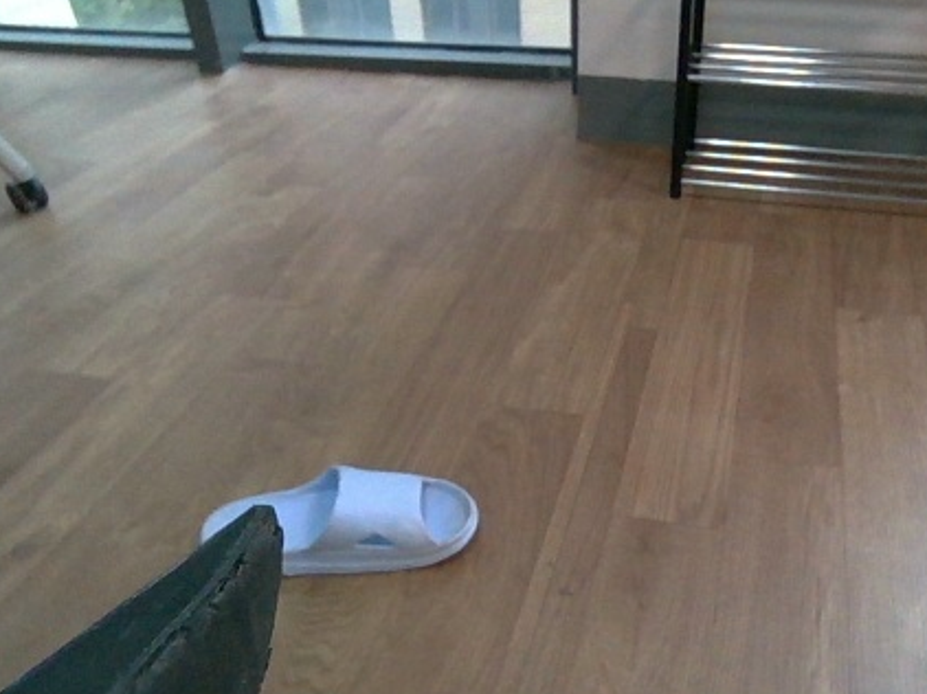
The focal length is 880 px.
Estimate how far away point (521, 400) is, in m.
0.957
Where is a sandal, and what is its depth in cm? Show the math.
Pixel: (348, 521)
Opposite edges: (336, 466), (341, 574)
Apparent size = sqrt((341 - 336)^2 + (574 - 466)^2) = 108 px
Physical size: about 8.9 cm
Depth = focal length * physical size / apparent size = 880 * 8.9 / 108 = 72.5 cm
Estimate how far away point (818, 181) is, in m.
1.431
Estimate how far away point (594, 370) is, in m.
1.005
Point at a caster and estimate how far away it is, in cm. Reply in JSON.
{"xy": [23, 194], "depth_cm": 139.6}
